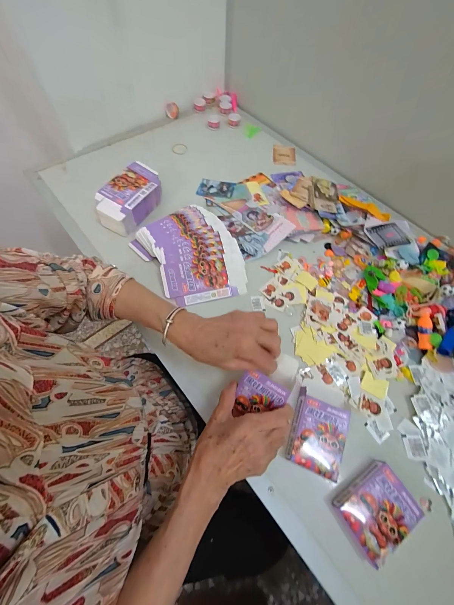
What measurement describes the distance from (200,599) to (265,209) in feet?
3.78

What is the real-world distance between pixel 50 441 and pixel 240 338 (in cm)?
18.5

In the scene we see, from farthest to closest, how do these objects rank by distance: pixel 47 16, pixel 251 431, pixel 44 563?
1. pixel 47 16
2. pixel 251 431
3. pixel 44 563

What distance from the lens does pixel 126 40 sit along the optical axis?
1.569 ft

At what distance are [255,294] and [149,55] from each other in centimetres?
57.4

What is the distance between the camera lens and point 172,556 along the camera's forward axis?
24.2 cm

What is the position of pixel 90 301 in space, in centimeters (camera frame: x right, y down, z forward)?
(-18.7, -0.2, 32.1)

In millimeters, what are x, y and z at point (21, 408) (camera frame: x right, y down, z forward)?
(-157, 81, 179)

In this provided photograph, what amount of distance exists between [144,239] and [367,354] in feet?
1.48

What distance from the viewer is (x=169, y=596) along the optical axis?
236 mm

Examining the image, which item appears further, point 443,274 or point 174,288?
point 443,274

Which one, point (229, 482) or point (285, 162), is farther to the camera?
point (285, 162)

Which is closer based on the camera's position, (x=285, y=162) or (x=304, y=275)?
(x=304, y=275)

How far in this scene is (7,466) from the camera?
161 mm

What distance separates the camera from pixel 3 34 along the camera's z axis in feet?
1.59

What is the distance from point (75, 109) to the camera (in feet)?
2.05

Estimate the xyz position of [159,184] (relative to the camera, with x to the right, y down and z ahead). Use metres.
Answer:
(-0.145, -0.253, 0.502)

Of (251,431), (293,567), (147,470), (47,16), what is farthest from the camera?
(293,567)

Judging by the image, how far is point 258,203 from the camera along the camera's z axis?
1.791 ft

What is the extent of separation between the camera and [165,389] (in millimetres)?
415

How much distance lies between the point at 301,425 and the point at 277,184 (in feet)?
1.78

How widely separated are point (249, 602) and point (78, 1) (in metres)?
1.45

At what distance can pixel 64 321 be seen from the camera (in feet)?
0.99
